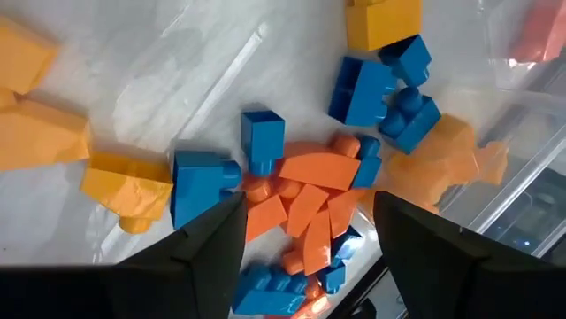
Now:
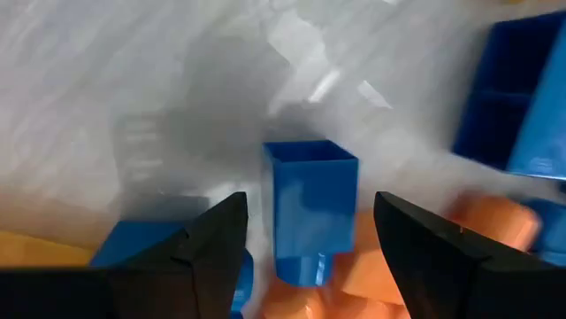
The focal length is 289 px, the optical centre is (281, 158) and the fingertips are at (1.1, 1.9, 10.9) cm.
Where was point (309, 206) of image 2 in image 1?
[264, 140]
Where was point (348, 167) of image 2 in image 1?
[280, 123]
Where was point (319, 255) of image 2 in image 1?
[269, 160]
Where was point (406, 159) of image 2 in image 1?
[308, 118]
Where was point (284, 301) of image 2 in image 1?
[253, 184]
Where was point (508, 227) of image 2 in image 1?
[350, 148]
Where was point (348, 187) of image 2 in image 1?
[281, 132]
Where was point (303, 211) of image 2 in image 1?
[262, 142]
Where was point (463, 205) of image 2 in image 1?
[334, 139]
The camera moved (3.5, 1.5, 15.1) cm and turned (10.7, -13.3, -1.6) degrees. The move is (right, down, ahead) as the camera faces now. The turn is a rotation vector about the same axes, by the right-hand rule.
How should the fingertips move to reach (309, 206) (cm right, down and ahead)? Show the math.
In image 1: (264, 140)
Lens distortion: small, but the parallax is too slight for a reliable depth
Depth by eye ≈ 10.6 cm
Right of the camera = (x - centre x) × depth / focal length = (309 - 281) × 10.6 / 289 = 1.0 cm
Down from the camera = (y - centre y) × depth / focal length = (206 - 158) × 10.6 / 289 = 1.8 cm
Offset = (right, down, depth) - fingertips = (1.0, 1.8, 10.6) - (1.1, 1.9, 10.9) = (-0.1, -0.1, -0.3) cm
Between the fingers? yes
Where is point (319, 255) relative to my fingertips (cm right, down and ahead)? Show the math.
In image 1: (269, 160)
Lens distortion: small
Corrected for the turn = (269, 160) rotated by (-10.7, 13.3, 1.6) degrees = (337, 216)
Disparity in y = 216 - 255 = -39 px
Pixels from centre = 216 - 158 = 58 px
Depth = (focal length × move down - pixels from centre × move ahead) / disparity = (289 × 1.5 - 58 × 15.1) / (-39) = (433.5 - 875.8) / (-39) = -442.3 / (-39) = 11.3 cm
Right of the camera = (x - centre x) × depth / focal length = (319 - 281) × 11.3 / 289 = 1.5 cm
Down from the camera = (y - centre y) × depth / focal length = (255 - 158) × 11.3 / 289 = 3.8 cm
Offset = (right, down, depth) - fingertips = (1.5, 3.8, 11.3) - (1.1, 1.9, 10.9) = (0.4, 1.9, 0.4) cm
Between the fingers? no
